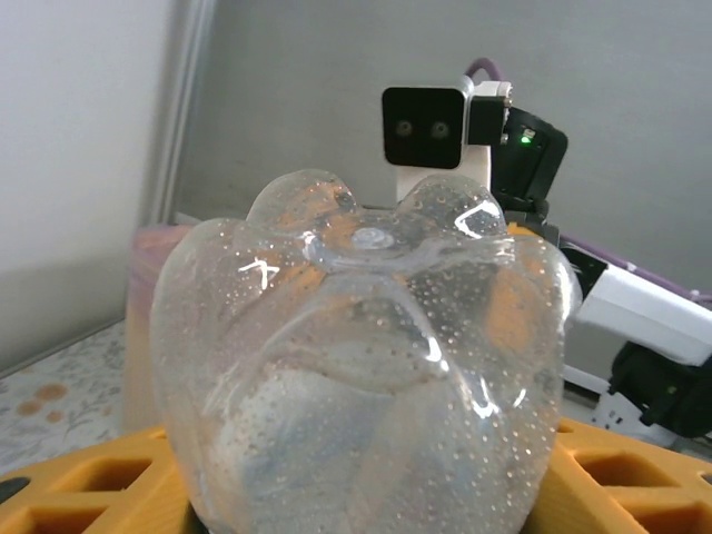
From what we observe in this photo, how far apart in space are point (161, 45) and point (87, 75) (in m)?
0.17

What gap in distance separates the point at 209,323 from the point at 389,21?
81.6 centimetres

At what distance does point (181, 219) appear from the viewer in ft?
3.12

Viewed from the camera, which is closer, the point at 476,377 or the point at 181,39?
the point at 476,377

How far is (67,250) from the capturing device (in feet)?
2.50

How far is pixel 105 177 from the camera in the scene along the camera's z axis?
0.78 meters

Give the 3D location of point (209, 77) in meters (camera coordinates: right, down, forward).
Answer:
(-0.279, -0.375, 0.858)

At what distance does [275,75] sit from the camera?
32.51 inches

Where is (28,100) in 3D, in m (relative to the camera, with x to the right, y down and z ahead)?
(-0.444, -0.229, 0.596)

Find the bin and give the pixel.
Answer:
(142,323)

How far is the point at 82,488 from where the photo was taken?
6.8cm

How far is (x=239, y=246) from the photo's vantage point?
0.237 ft

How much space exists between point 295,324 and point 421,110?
0.18m

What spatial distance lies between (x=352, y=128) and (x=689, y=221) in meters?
0.59

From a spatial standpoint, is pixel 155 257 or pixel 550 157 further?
pixel 155 257

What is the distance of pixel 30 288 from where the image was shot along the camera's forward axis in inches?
28.33

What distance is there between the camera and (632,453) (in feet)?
0.23

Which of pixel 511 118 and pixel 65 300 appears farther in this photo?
pixel 65 300
